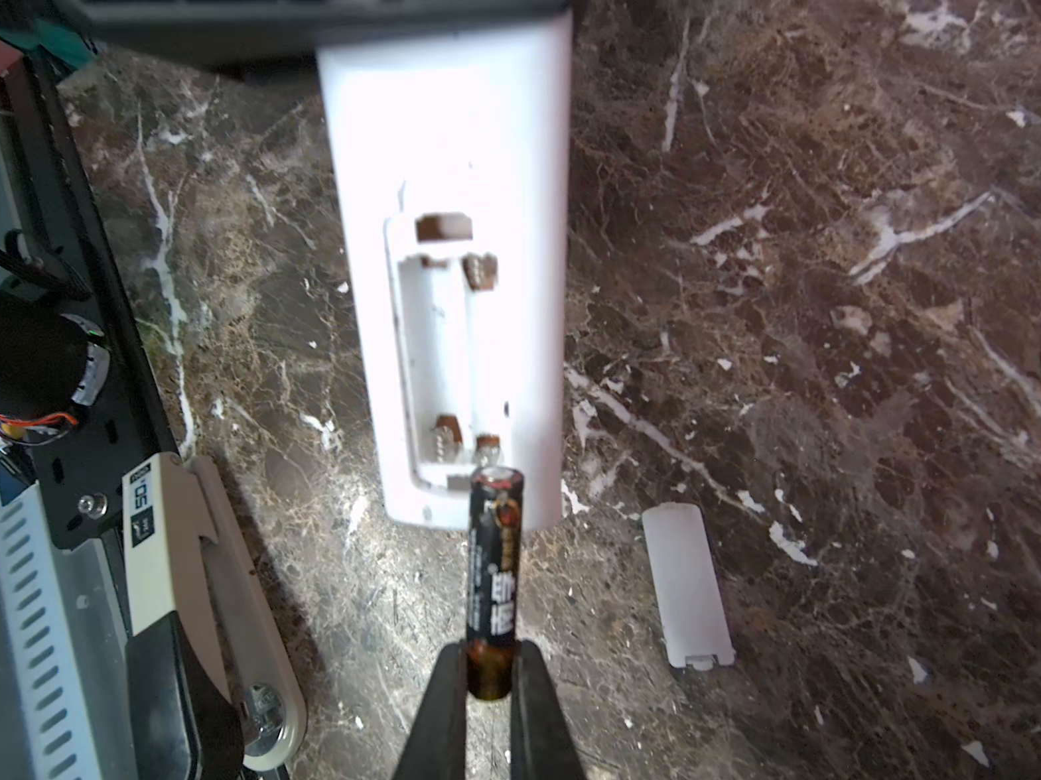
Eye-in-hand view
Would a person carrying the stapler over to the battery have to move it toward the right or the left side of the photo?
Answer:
right
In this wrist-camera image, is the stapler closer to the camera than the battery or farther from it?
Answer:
farther
